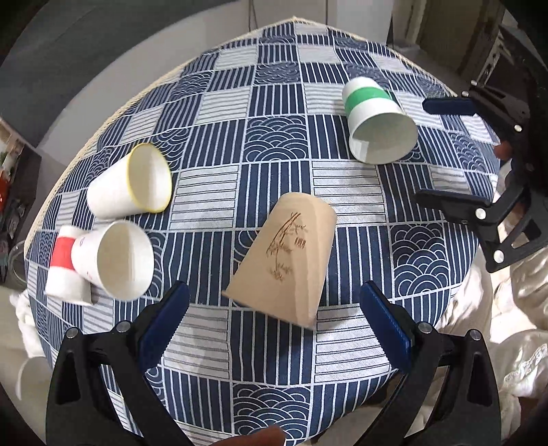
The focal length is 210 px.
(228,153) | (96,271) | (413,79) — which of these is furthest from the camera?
(413,79)

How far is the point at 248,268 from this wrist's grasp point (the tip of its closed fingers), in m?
0.017

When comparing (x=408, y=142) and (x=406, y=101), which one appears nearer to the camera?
(x=408, y=142)

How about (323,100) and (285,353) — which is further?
(323,100)

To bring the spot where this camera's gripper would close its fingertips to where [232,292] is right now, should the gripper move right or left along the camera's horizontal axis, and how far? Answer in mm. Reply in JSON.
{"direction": "left", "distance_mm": 25}

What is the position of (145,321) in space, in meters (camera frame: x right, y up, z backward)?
(-0.053, -0.040, -0.070)

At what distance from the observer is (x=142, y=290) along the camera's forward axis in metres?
0.175

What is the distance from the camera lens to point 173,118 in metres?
0.261

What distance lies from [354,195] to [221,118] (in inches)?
7.55

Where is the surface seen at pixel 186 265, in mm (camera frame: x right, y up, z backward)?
(-84, -40, -191)

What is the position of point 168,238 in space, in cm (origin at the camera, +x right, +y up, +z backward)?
(-11.0, -1.5, -20.2)

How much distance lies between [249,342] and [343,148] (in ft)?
0.721

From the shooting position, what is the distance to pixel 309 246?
13.1 centimetres

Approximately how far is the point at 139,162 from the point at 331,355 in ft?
0.831

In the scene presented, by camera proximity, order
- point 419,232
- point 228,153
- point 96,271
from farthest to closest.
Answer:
point 228,153 > point 419,232 > point 96,271

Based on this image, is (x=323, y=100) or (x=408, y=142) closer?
(x=408, y=142)

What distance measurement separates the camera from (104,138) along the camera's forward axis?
0.903ft

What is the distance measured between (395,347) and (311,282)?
65 millimetres

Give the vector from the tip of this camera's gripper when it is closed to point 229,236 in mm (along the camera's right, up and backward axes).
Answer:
(-41, 23, -66)

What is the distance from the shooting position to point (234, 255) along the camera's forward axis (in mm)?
190

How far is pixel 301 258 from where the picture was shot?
0.126 meters

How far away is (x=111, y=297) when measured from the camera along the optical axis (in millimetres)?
185

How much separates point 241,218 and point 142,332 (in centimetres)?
14.8

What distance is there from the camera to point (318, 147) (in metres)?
0.220

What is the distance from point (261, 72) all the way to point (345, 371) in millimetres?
409

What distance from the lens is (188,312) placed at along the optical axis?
176 millimetres

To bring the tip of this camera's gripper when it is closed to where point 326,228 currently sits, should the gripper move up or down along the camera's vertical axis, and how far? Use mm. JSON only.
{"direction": "up", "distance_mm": 32}
